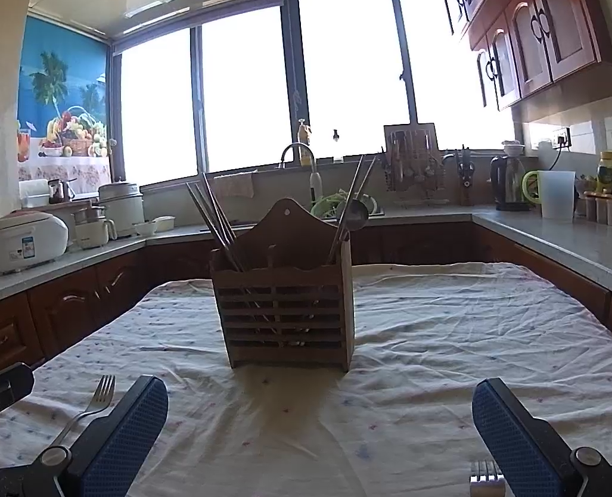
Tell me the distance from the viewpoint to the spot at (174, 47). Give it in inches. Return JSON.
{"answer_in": 85.0}
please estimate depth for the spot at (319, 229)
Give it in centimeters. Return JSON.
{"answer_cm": 41.9}
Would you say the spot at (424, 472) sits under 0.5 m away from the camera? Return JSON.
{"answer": true}
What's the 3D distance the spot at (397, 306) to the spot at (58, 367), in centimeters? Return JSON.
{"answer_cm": 51.8}
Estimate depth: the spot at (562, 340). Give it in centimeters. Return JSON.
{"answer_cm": 34.6}
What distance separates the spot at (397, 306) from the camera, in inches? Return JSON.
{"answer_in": 21.6}
